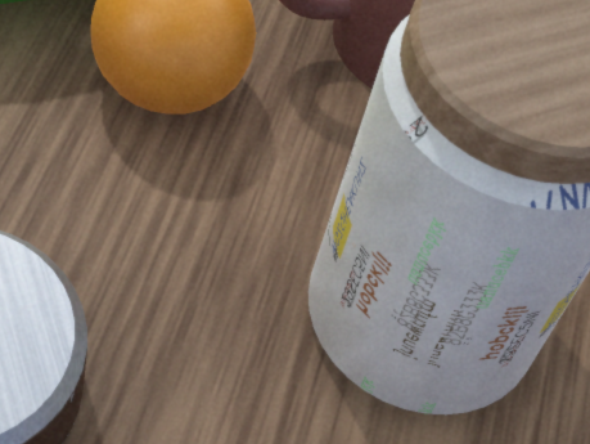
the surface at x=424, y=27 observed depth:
34.6 cm.
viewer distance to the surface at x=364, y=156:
37.9 cm.
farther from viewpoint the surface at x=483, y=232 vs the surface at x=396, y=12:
The surface at x=396, y=12.
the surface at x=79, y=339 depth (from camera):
39.5 cm.
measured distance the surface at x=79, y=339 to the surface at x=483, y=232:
12.9 cm.
